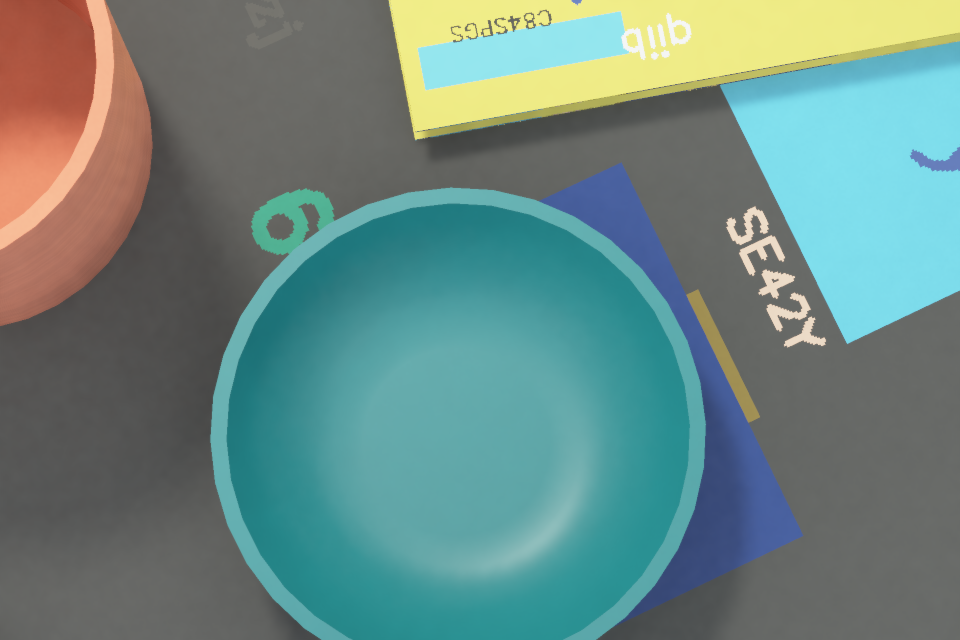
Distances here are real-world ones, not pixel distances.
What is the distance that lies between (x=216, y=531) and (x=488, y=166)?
0.295 feet

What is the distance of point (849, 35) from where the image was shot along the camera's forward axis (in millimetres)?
571

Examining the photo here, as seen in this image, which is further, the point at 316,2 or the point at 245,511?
the point at 316,2

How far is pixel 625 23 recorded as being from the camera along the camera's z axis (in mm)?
571

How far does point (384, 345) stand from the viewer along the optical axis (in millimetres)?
567

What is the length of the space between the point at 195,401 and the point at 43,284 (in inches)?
1.68

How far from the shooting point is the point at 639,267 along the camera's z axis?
548mm

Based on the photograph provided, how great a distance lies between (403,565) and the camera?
56.1 centimetres

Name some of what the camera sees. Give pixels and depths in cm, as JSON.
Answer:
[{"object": "bowl", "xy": [458, 425], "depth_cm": 56.6}]

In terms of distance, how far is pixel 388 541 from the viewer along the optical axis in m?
0.562

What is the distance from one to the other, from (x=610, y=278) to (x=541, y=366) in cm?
2.6

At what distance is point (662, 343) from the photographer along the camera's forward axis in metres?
0.549

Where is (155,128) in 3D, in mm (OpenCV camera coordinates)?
(-64, -38, 575)

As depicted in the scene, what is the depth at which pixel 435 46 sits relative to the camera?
56.9 cm

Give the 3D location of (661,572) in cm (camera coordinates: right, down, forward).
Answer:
(3.4, 4.7, 54.1)

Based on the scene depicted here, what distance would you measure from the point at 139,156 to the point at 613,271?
9.3cm
